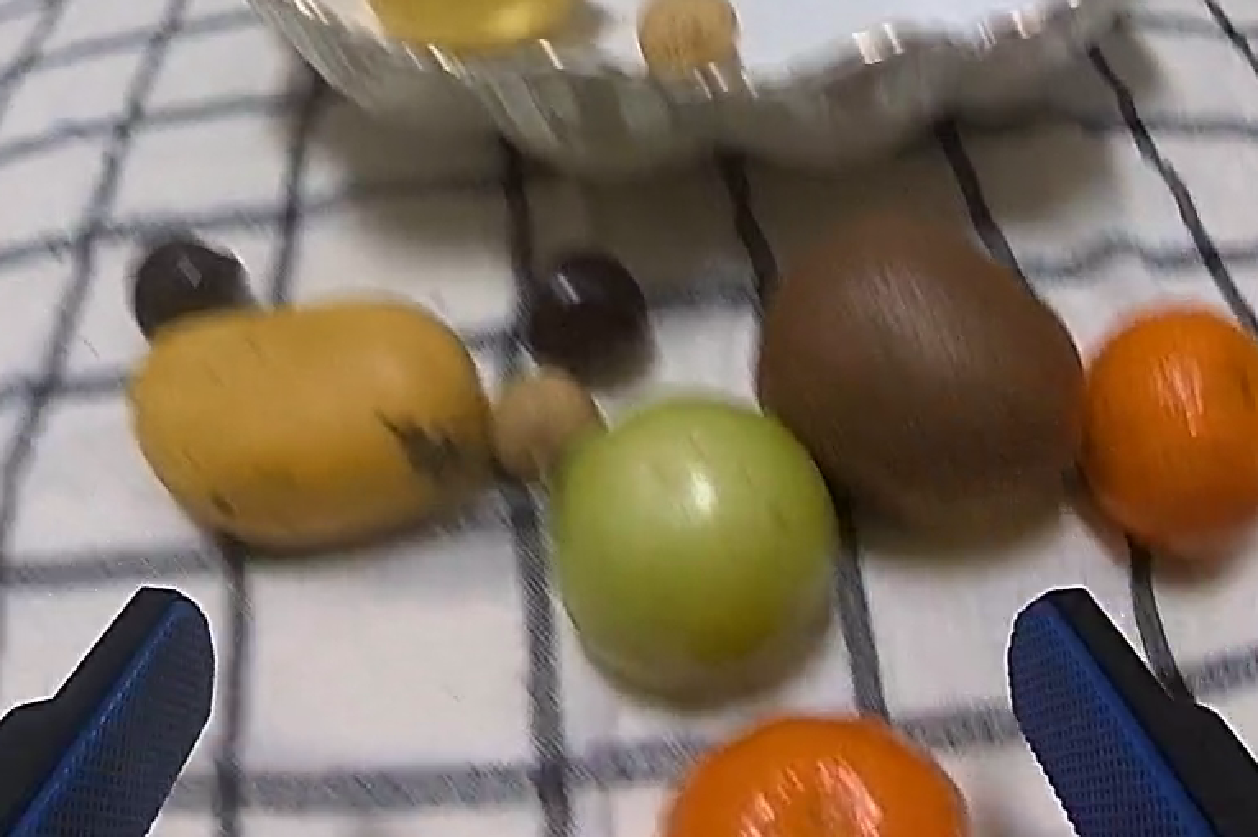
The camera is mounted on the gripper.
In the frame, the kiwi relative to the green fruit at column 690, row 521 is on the right.
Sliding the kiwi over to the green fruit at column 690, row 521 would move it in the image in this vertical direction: down.
